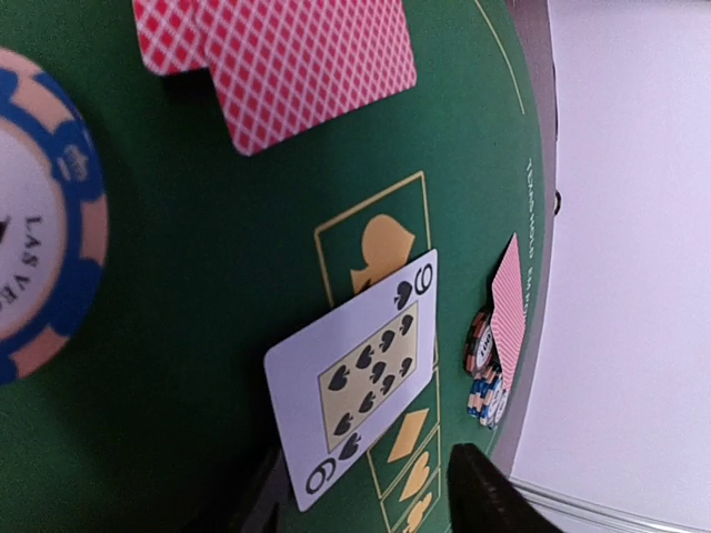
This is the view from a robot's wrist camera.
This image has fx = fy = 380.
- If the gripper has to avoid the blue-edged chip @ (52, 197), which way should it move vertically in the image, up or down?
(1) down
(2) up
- 1
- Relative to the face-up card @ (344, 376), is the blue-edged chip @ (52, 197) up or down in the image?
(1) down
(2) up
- 2
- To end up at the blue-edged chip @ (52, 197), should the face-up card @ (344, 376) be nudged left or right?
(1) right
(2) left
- 2
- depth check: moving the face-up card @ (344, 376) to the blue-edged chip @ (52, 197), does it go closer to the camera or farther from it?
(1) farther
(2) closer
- 2
